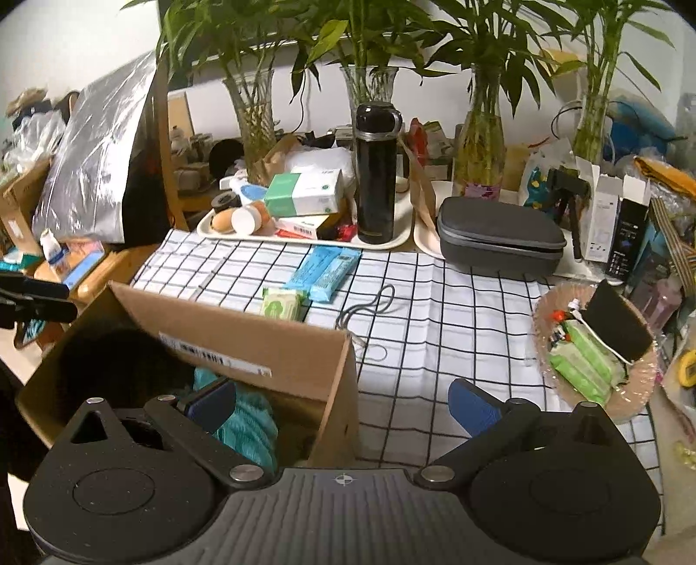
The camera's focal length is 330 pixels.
Would the black bottle at (378, 122) go between two walls 80 mm apart?
Yes.
